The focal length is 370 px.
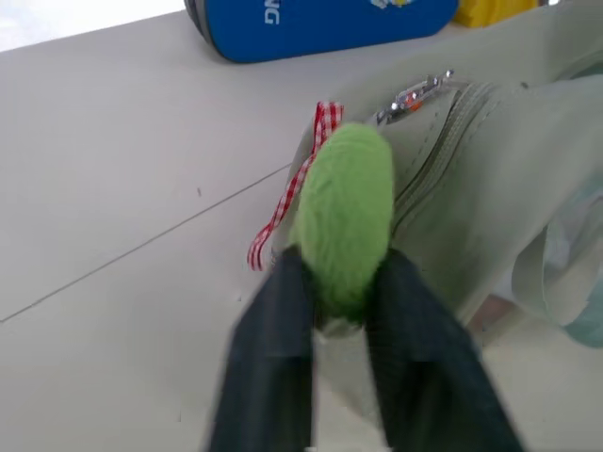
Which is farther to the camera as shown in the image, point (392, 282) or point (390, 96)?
point (390, 96)

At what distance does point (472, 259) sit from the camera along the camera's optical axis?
0.102 m

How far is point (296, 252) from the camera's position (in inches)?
3.22

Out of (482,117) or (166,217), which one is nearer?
(482,117)

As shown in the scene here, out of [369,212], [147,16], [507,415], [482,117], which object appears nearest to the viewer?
[507,415]

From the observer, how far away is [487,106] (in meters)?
0.106

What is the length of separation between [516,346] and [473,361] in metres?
0.188

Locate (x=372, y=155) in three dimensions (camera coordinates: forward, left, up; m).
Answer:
(0.083, -0.015, 0.016)

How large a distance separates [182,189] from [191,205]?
0.068ft

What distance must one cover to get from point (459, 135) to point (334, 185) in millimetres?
52

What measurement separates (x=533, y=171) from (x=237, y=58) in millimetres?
405

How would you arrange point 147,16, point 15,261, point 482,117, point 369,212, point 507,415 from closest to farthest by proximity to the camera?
point 507,415 → point 369,212 → point 482,117 → point 15,261 → point 147,16

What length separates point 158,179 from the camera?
1.003 ft

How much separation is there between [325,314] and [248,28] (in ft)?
1.351

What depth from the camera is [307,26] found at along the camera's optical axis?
43.5 cm

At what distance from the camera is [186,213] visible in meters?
0.283

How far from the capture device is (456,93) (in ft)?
0.366

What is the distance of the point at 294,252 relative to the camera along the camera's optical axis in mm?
82

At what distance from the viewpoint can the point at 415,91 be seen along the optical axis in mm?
120

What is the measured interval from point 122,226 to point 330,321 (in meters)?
0.234

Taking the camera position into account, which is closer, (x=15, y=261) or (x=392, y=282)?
(x=392, y=282)

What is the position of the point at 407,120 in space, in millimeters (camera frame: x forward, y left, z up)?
(115, -32, 34)

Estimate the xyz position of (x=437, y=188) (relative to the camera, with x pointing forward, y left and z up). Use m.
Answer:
(0.110, -0.040, 0.012)
